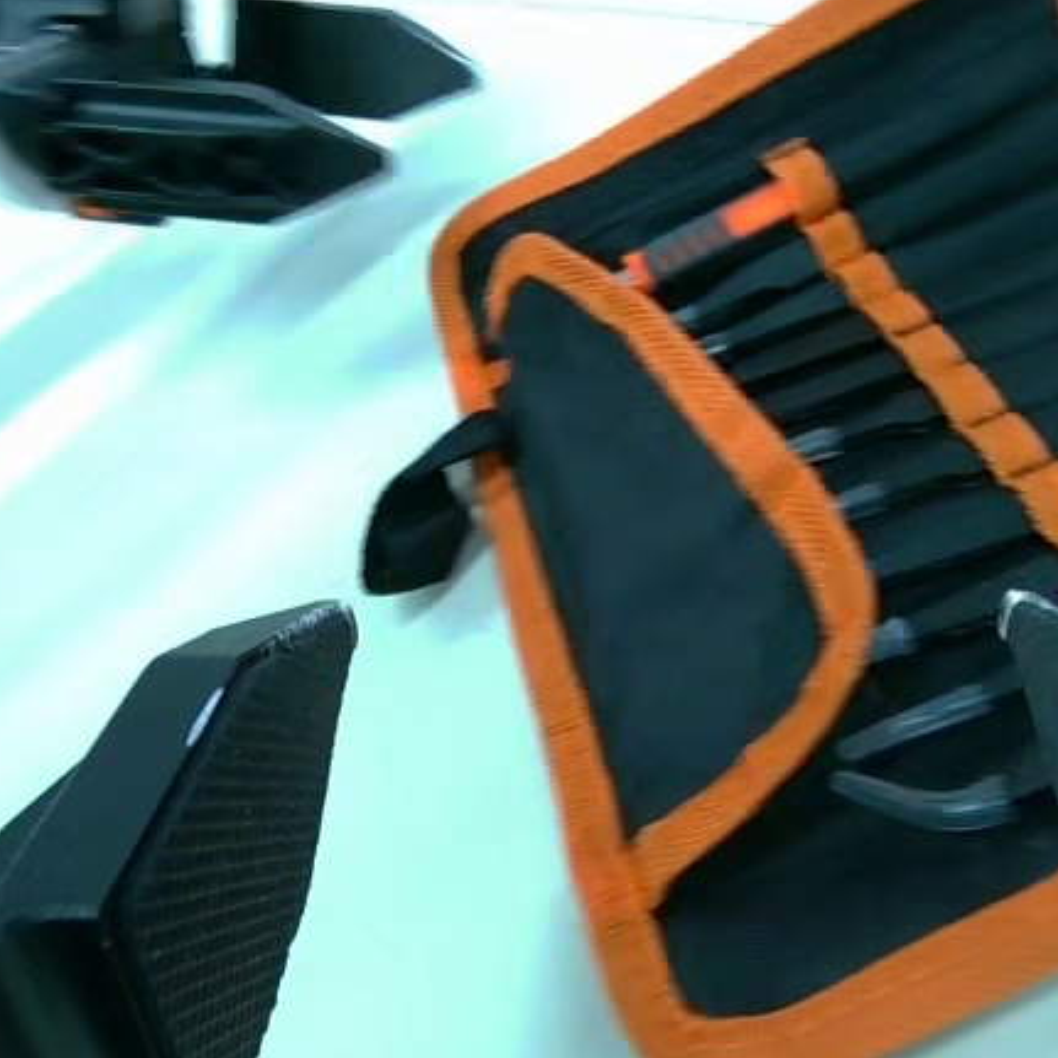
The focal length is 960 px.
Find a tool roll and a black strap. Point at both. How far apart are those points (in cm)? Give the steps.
Tool roll: pixel (870, 342), depth ~ 19.2 cm
Black strap: pixel (418, 533), depth ~ 19.5 cm
Gap across the image ~ 9.9 cm
Depth gap = 19.5 - 19.2 = 0.3 cm
Total distance = sqrt(gap across the image**2 + depth gap**2) = sqrt(9.9**2 + 0.3**2) = 9.9 cm
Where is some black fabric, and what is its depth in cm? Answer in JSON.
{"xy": [691, 619], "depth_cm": 15.9}
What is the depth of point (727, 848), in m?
0.140
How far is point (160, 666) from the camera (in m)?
0.076
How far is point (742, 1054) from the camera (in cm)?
12.4
